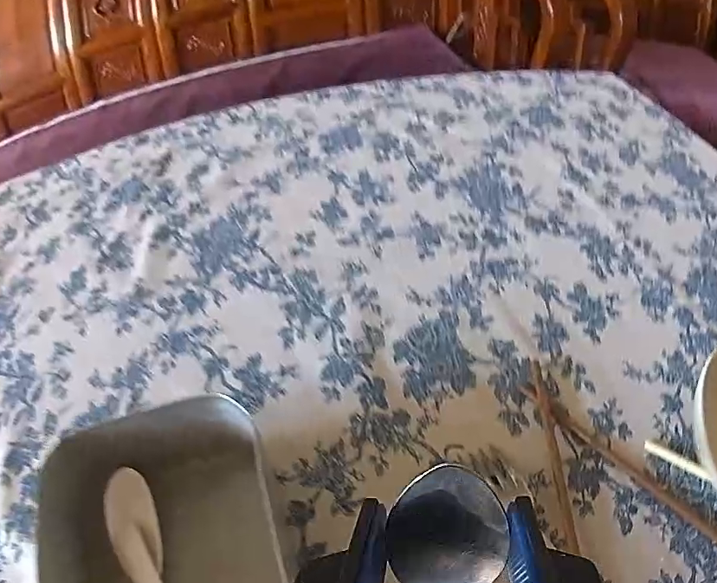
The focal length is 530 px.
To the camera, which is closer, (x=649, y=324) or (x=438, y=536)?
(x=438, y=536)

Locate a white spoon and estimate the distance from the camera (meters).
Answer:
(134, 512), 0.242 meters

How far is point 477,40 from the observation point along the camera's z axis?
3.316ft

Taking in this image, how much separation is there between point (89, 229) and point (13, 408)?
0.676 feet

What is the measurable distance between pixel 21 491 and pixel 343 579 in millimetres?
302

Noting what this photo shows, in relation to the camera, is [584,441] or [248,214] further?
[248,214]

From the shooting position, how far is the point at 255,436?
0.764 feet

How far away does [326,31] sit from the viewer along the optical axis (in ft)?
3.845

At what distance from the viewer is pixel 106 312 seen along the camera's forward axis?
0.382m

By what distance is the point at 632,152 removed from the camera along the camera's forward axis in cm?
50.8

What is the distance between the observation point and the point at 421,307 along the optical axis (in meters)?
0.356

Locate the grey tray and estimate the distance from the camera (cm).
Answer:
(147, 425), 25.4 cm

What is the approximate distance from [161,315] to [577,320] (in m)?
0.294

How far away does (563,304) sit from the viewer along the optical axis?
1.143ft

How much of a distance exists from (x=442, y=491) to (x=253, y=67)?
114.9cm

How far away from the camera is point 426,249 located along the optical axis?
400mm

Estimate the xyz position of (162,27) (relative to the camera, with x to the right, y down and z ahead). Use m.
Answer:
(-0.480, -0.633, 1.094)

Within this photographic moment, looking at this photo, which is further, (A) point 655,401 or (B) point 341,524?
(A) point 655,401

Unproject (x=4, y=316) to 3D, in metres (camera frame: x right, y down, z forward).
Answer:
(-0.321, 0.007, 0.405)
